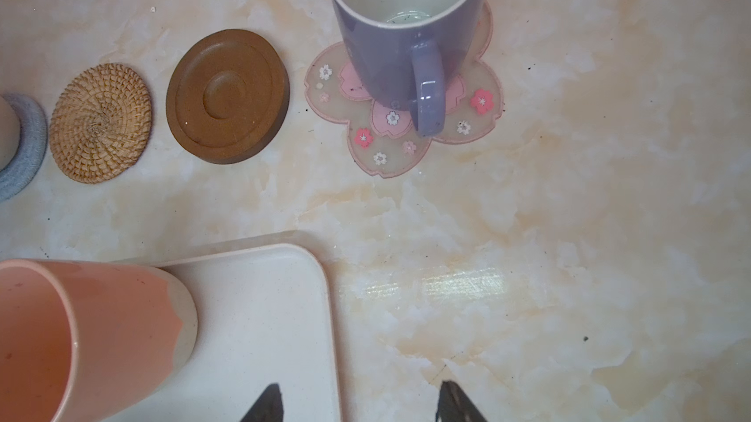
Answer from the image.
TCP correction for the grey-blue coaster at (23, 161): left by 32 centimetres; up by 2 centimetres
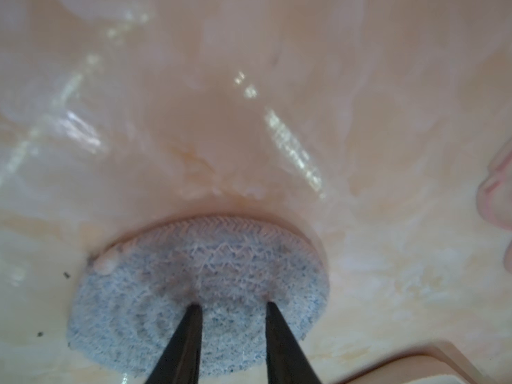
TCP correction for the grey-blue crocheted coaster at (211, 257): left by 1 centimetre; up by 3 centimetres
